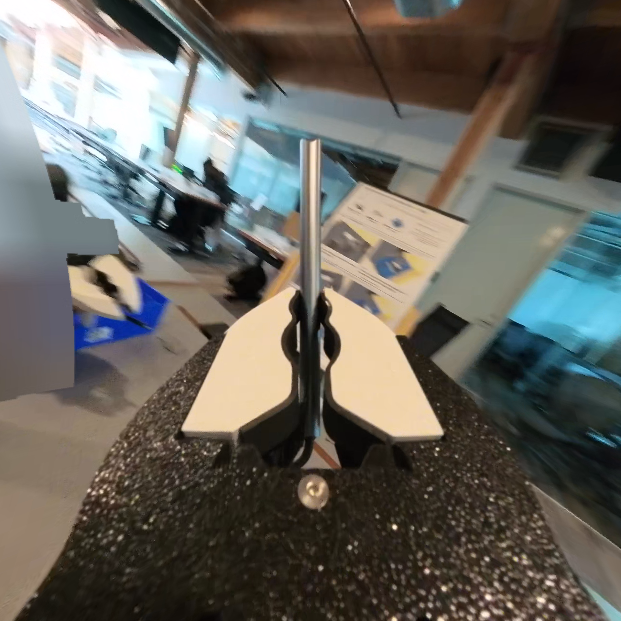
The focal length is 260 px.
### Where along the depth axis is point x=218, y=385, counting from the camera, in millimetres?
~75 mm

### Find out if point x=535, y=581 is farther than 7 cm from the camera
no

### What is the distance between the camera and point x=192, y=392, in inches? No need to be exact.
~3 in

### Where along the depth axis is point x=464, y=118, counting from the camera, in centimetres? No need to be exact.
~333 cm

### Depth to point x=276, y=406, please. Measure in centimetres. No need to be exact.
~7 cm

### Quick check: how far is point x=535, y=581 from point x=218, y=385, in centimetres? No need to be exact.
~7 cm

